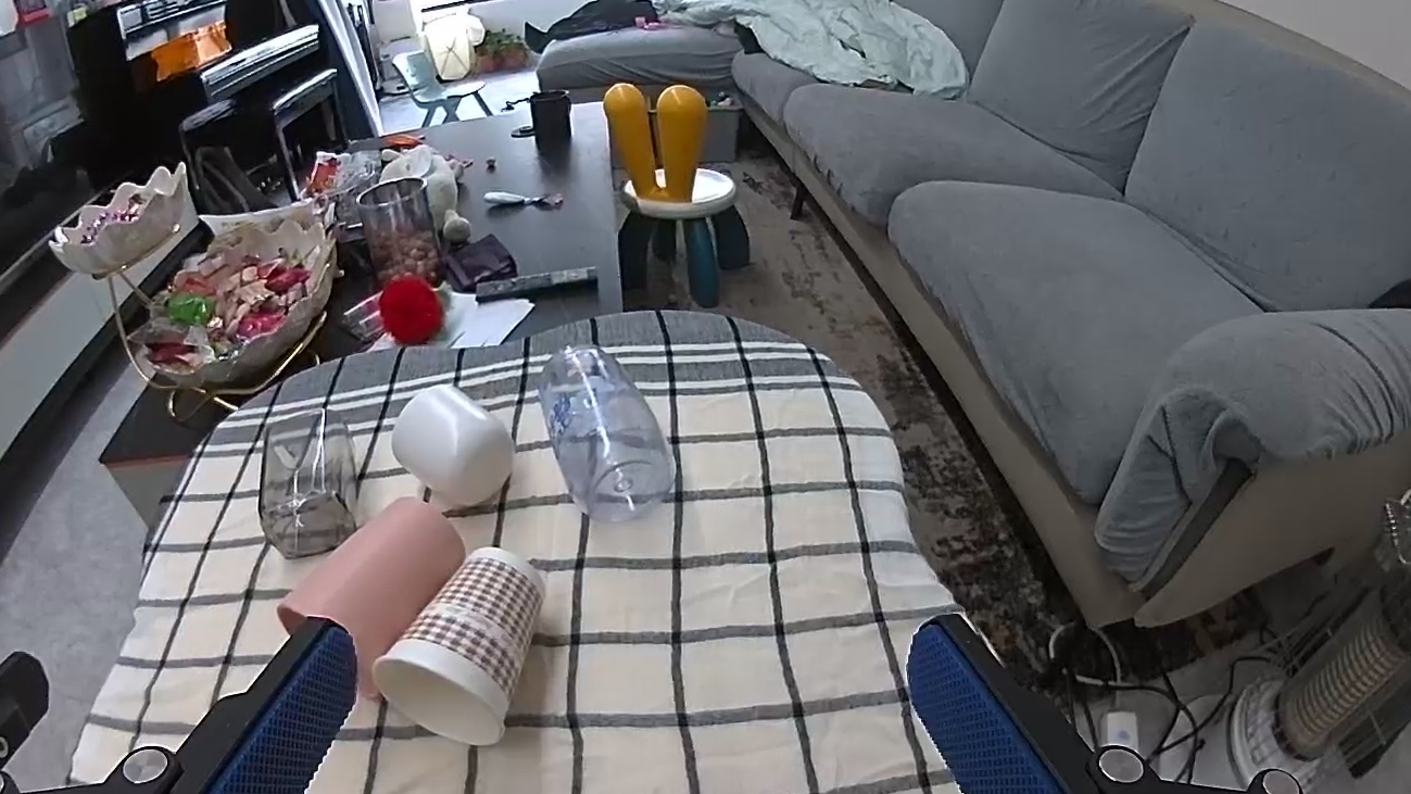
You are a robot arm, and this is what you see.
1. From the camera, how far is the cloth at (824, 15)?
From the lens, the cloth at (824, 15) is about 73.8 in away.
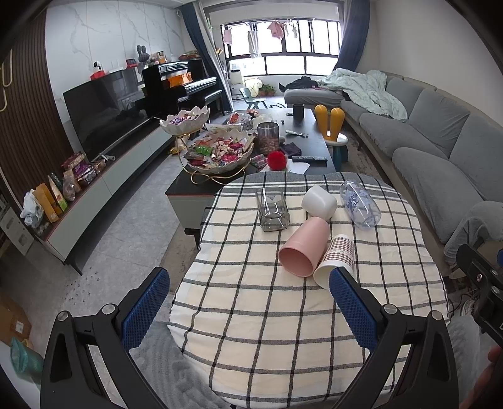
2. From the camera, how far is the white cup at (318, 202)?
From the lens, the white cup at (318, 202) is about 16.2 in away.
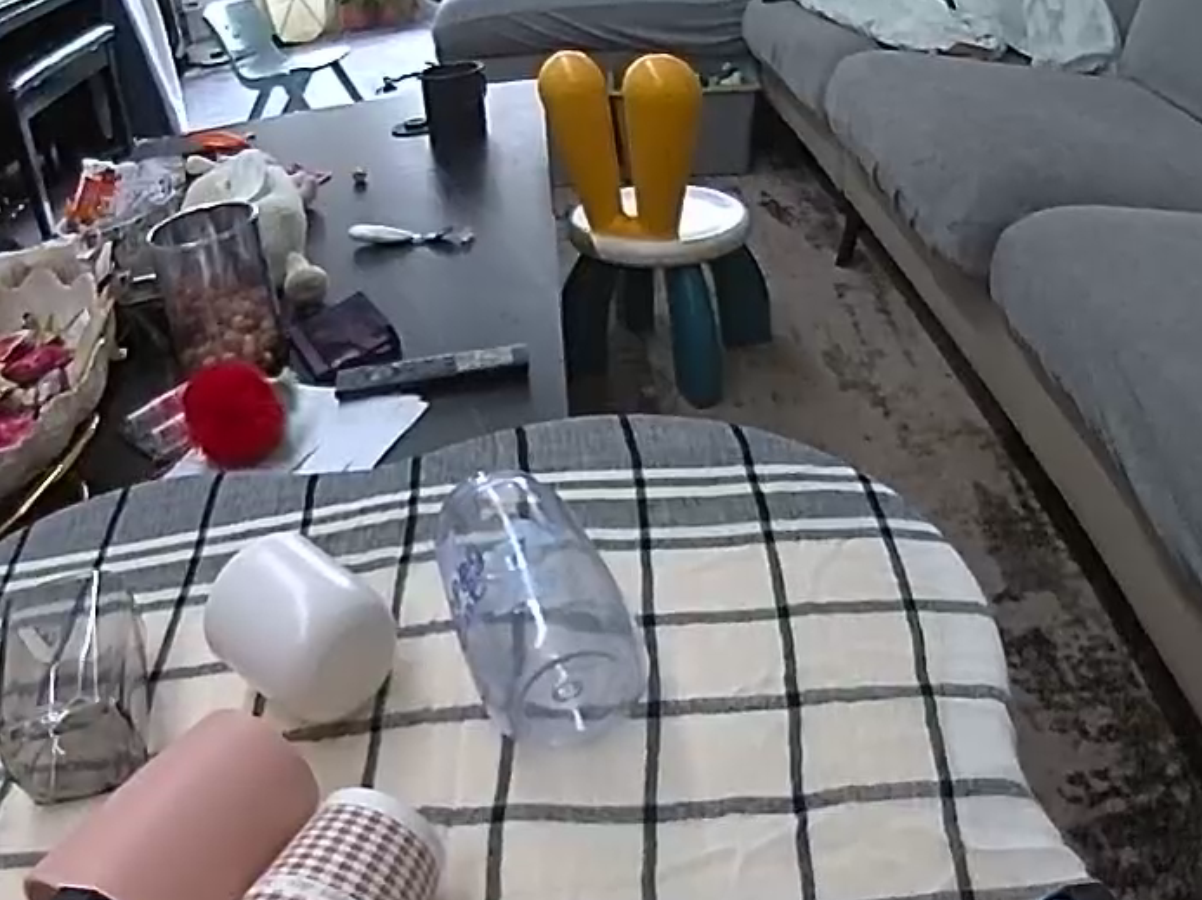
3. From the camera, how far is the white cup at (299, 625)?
From the lens, the white cup at (299, 625) is about 17.2 in away.
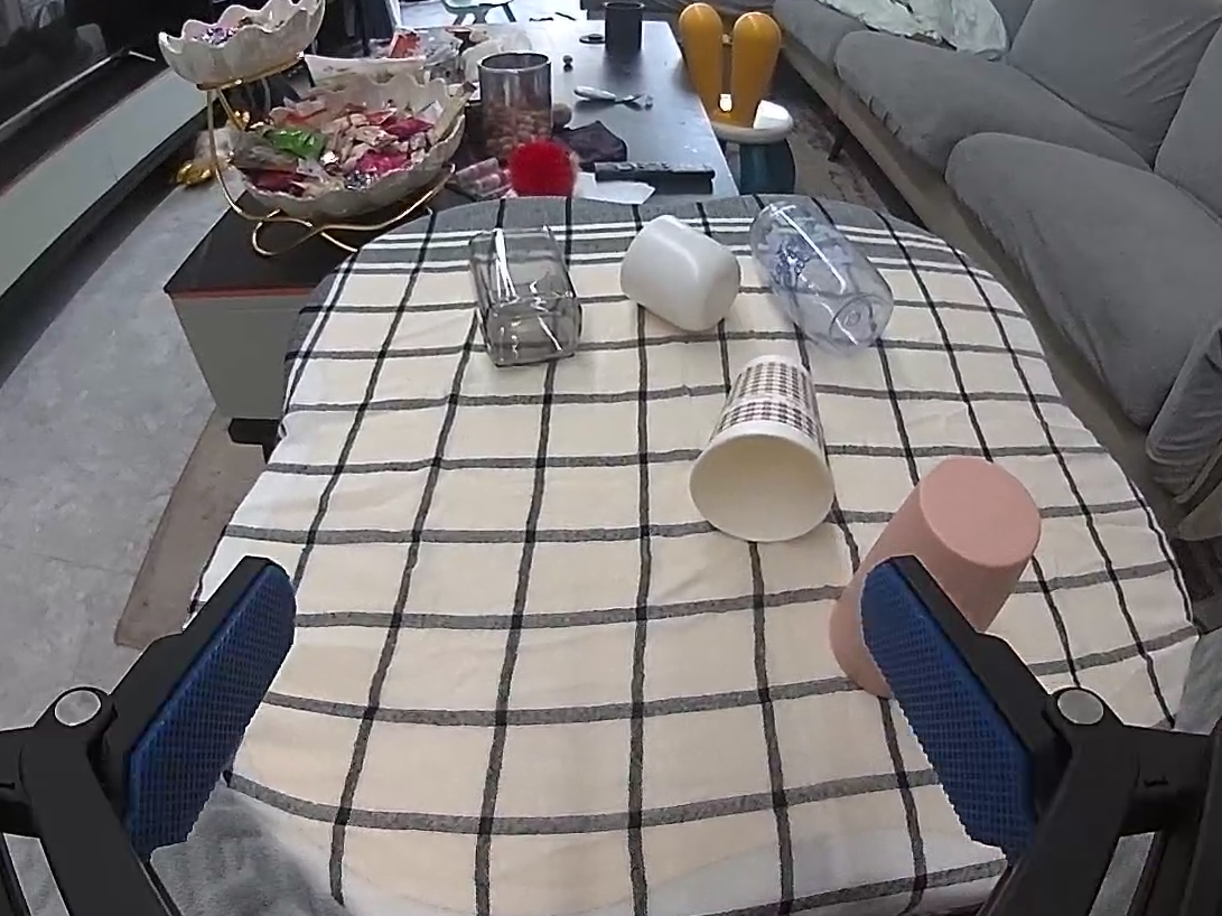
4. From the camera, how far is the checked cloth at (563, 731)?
From the lens, the checked cloth at (563, 731) is about 11.0 in away.
